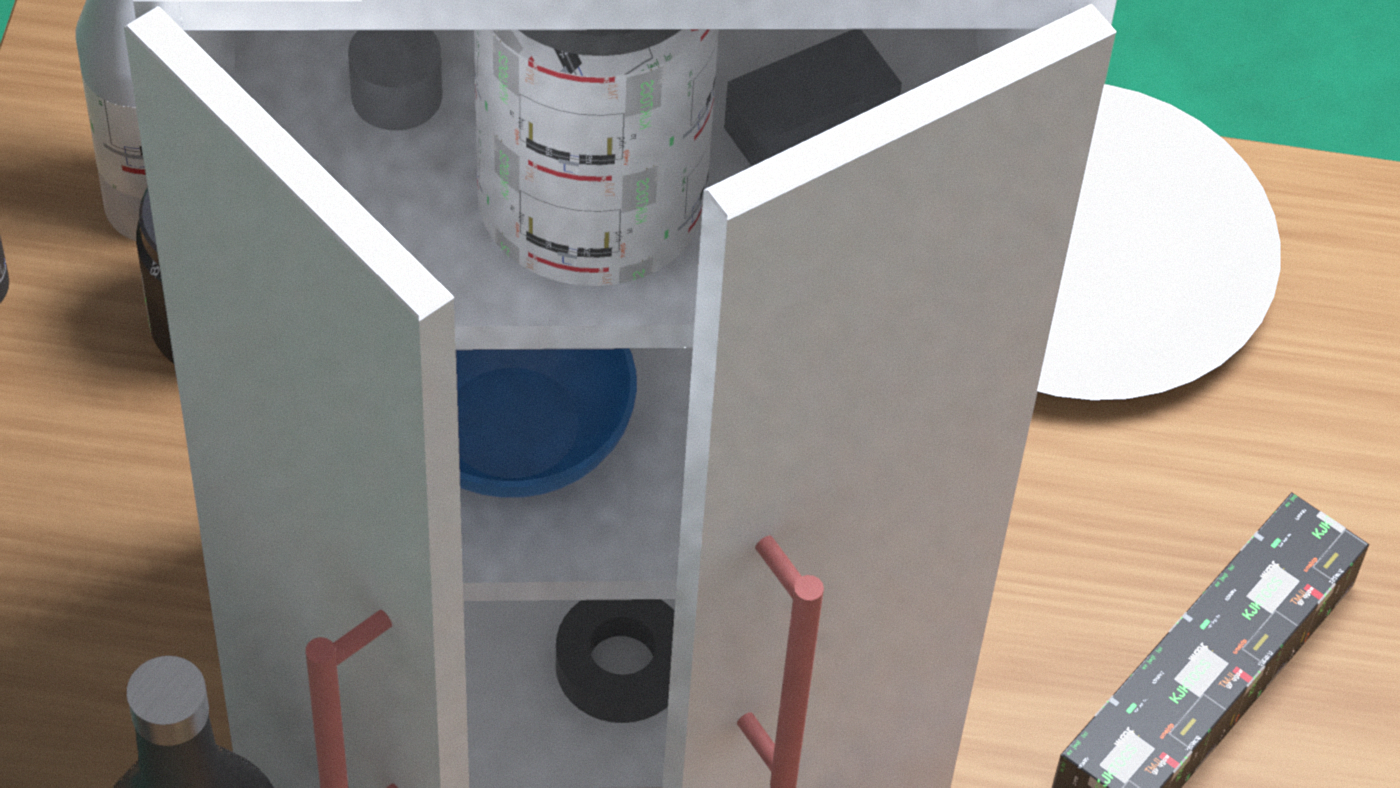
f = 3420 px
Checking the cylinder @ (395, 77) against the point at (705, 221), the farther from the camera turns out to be the cylinder @ (395, 77).
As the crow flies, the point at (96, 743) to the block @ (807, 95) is 0.53 m.
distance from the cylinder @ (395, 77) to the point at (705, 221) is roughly 0.26 m
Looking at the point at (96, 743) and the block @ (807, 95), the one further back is the point at (96, 743).
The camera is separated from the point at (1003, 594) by 1.71 m.
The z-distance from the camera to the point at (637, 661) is 1.66 m.
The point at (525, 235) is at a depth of 1.29 m.
